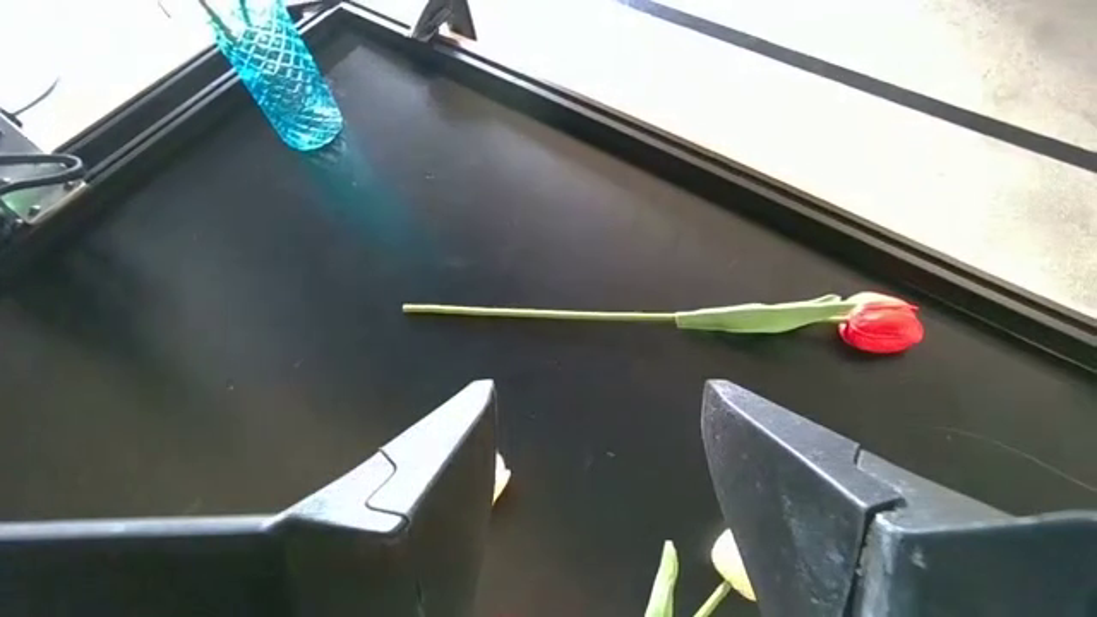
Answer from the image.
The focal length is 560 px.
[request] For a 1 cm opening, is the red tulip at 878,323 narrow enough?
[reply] Nope
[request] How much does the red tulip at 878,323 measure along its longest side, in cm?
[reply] 4.9 cm
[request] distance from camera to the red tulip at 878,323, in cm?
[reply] 33.6 cm
